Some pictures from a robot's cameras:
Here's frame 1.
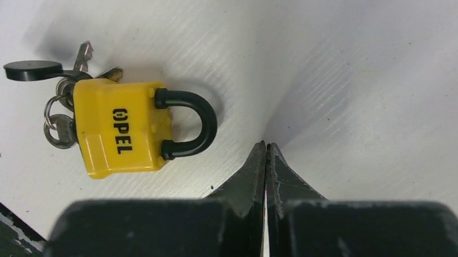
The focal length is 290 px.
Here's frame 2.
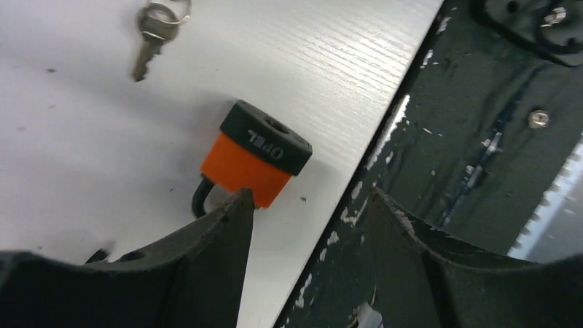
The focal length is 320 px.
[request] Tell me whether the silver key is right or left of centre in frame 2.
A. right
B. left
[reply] B
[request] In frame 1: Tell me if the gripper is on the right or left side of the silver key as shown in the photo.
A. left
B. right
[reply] B
